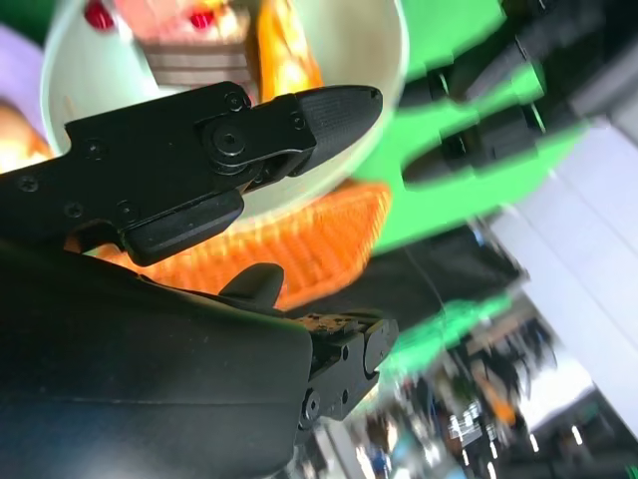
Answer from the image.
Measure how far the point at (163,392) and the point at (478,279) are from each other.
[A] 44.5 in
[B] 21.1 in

[A]

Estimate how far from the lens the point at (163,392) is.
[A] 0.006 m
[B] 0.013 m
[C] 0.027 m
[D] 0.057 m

[D]

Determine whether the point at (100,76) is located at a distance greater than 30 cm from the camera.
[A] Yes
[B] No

[B]

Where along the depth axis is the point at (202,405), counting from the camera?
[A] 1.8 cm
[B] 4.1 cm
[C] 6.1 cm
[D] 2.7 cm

[C]

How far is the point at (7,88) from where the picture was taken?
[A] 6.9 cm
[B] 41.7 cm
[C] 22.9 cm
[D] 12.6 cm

[C]

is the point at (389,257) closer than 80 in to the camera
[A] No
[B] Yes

[B]

